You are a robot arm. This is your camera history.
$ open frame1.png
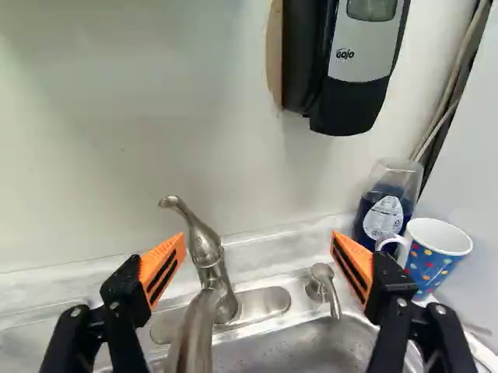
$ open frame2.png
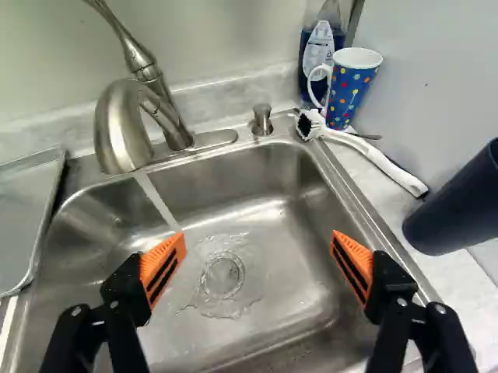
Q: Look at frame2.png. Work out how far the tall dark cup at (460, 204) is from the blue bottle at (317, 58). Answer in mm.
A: Approximately 363 mm.
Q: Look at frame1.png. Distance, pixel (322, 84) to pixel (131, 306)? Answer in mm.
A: Approximately 256 mm.
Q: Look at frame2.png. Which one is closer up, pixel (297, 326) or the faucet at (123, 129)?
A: The faucet at (123, 129).
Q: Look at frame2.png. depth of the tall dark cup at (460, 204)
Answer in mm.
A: Approximately 199 mm.
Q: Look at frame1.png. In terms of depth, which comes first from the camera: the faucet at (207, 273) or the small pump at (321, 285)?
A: The faucet.
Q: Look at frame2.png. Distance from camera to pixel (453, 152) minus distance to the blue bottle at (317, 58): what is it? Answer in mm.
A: Approximately -117 mm.
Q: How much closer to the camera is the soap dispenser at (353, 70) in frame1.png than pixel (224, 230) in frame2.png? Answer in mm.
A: 335 mm.
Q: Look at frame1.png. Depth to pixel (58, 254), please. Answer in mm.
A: Approximately 338 mm.
